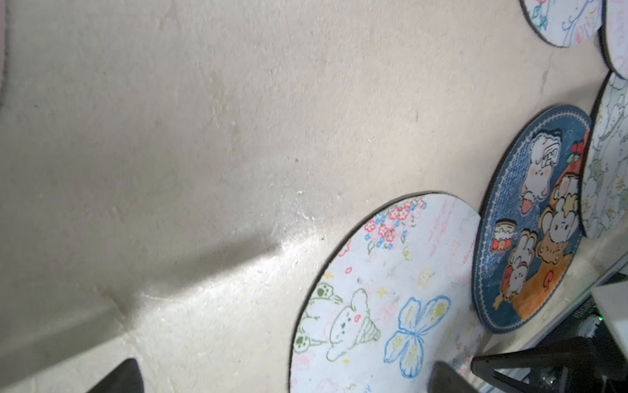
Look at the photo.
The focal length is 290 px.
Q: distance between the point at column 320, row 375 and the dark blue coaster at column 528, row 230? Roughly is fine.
20cm
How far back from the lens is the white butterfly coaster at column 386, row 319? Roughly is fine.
17cm
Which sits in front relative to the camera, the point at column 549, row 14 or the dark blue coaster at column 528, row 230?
the point at column 549, row 14
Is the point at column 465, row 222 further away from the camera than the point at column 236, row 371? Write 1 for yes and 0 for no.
1
